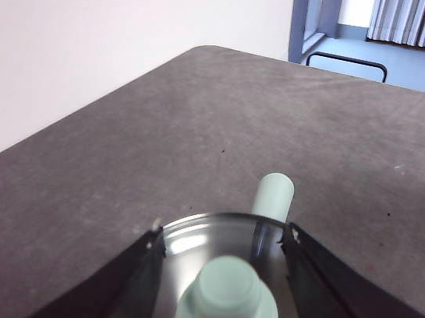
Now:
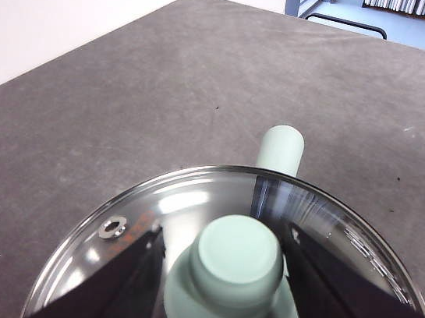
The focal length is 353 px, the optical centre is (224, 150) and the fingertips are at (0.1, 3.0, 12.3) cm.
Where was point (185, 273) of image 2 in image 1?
[191, 301]
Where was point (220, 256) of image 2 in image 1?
[214, 287]
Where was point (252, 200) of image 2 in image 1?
[252, 240]
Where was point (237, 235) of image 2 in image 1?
[228, 271]
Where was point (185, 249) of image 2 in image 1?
[191, 283]
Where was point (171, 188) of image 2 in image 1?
[181, 232]
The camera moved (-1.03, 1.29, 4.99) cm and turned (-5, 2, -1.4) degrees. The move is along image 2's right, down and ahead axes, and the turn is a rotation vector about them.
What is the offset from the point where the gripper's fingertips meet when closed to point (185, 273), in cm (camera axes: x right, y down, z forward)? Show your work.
In image 1: (191, 301)
Lens distortion: small, but the shift is too small to rely on once the turn is undone
Depth ~ 11.9 cm
Right of the camera = (x - centre x) * depth / focal length = (185 - 224) * 11.9 / 353 = -1.3 cm
Down from the camera = (y - centre y) * depth / focal length = (273 - 150) * 11.9 / 353 = 4.1 cm
Offset = (right, down, depth) - fingertips = (-1.3, 4.1, 11.9) - (0.1, 3.0, 12.3) = (-1.4, 1.1, -0.4) cm
Would the fingertips close on that exact spot? yes
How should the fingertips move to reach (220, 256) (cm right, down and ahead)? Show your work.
In image 1: (214, 287)
Lens distortion: small
Without the rotation = (214, 287) rotated by (5, -2, 1.4) degrees = (199, 252)
Shift in x = 199 - 220 = -21 px
Pixels from centre = 199 - 224 = -25 px
Depth = (focal length * move right - pixels from centre * move ahead) / shift = (353 * (-1.03) - (-25) * 4.99) / (-21) = (-363.59 - (-124.75)) / (-21) = -238.84 / (-21) = 11.4 cm
Right of the camera = (x - centre x) * depth / focal length = (220 - 224) * 11.4 / 353 = -0.1 cm
Down from the camera = (y - centre y) * depth / focal length = (256 - 150) * 11.4 / 353 = 3.4 cm
Offset = (right, down, depth) - fingertips = (-0.1, 3.4, 11.4) - (0.1, 3.0, 12.3) = (-0.2, 0.4, -0.9) cm
Would the fingertips close on that exact spot? yes
